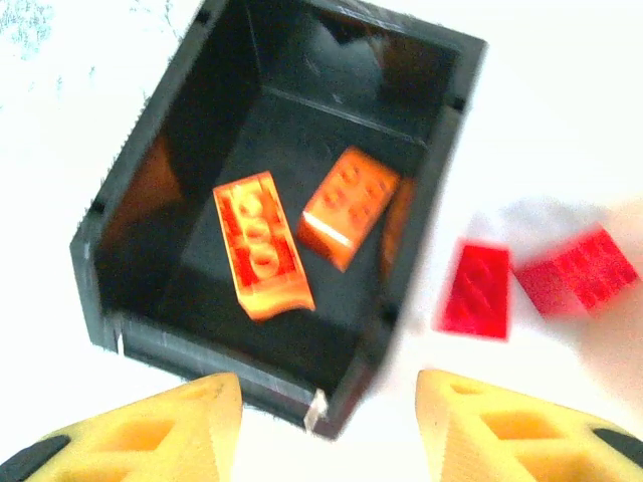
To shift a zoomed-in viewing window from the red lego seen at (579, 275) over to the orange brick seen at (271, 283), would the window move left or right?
Left.
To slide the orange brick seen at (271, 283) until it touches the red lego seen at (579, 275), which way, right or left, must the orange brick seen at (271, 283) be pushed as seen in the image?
Right.
